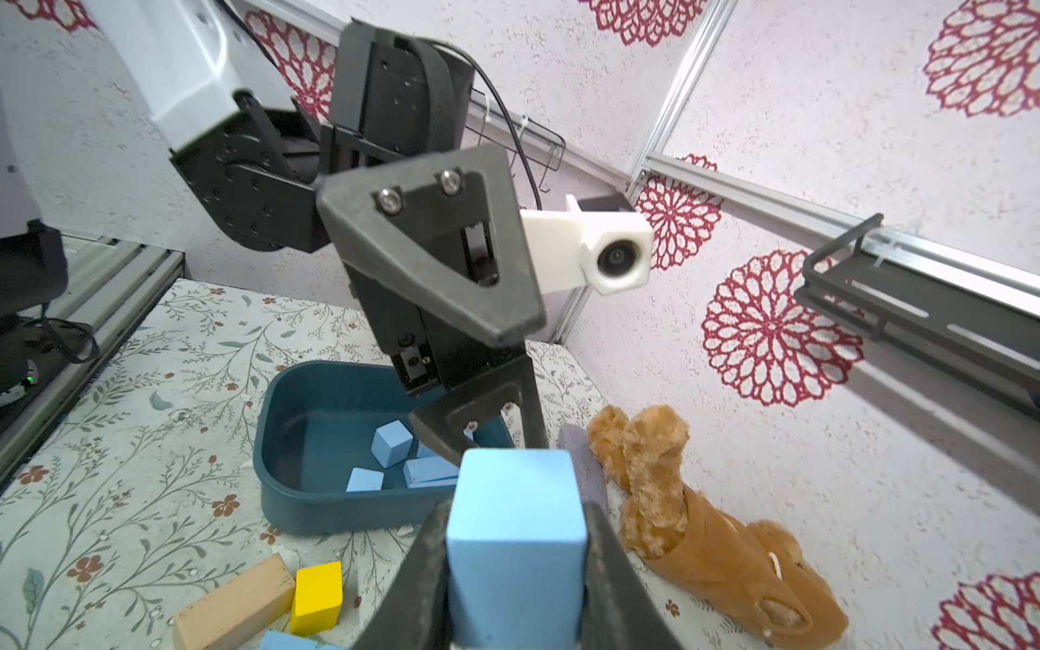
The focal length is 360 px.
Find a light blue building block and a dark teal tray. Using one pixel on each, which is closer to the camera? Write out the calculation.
Light blue building block: at (518, 533), depth ≈ 7.9 cm
Dark teal tray: at (330, 400), depth ≈ 42.2 cm
Comparison: 7.9 < 42.2
Closer to the camera: light blue building block
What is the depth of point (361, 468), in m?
0.388
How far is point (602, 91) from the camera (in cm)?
67.5
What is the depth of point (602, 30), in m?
0.625
